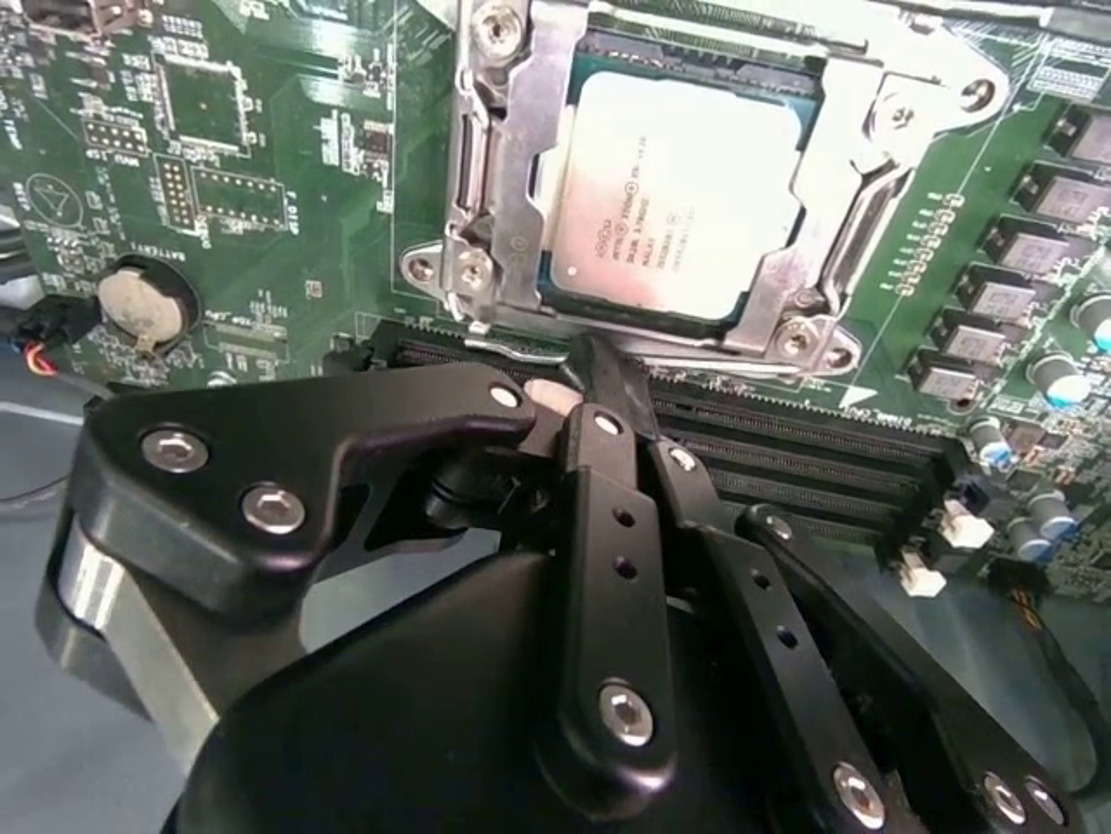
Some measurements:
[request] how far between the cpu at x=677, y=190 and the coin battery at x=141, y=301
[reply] around 12.6 cm
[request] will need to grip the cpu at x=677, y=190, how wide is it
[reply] around 4.4 cm
